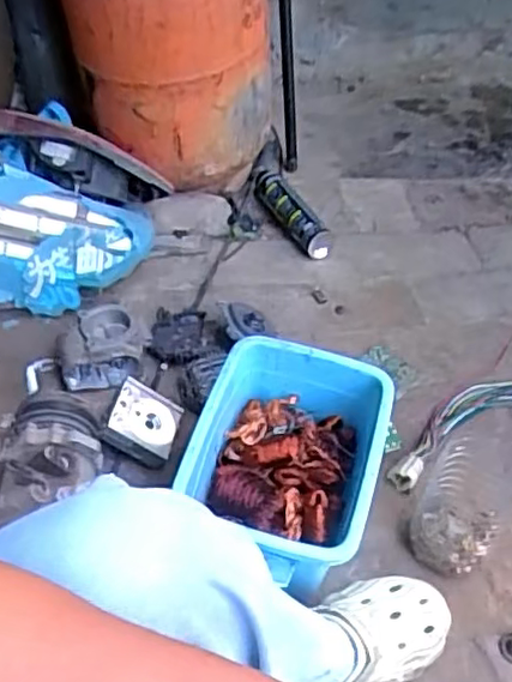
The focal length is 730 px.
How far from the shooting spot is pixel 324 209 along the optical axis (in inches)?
50.45

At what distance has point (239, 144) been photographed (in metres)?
1.197

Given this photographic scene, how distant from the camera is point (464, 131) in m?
1.433

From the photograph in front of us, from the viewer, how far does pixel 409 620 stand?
747mm

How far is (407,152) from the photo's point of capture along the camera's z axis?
1.408 metres

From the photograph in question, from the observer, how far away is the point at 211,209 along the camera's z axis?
4.132 ft

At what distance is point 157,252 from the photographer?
1.191 metres

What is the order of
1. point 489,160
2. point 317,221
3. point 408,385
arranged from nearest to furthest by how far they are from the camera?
point 408,385 < point 317,221 < point 489,160

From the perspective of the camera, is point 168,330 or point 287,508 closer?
point 287,508

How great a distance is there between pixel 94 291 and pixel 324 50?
75.1 centimetres

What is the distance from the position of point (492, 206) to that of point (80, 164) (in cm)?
70.7

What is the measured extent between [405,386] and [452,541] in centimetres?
27.4

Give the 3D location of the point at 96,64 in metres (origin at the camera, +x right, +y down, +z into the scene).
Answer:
(-0.245, -0.420, 1.151)

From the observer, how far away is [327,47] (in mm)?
1534

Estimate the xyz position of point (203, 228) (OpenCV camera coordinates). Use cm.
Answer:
(-8.9, -18.6, 123.7)

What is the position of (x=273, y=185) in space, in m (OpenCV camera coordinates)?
(0.030, -0.268, 1.298)

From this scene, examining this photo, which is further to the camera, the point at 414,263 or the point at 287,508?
the point at 414,263

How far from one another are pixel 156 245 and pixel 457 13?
0.791m

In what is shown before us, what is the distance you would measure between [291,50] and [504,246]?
565 mm

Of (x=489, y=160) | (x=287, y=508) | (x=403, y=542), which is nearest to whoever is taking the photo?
(x=287, y=508)

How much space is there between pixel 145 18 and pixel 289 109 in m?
0.502

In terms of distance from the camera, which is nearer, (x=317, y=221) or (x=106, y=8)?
(x=106, y=8)

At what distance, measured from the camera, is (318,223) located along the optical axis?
121.2 cm
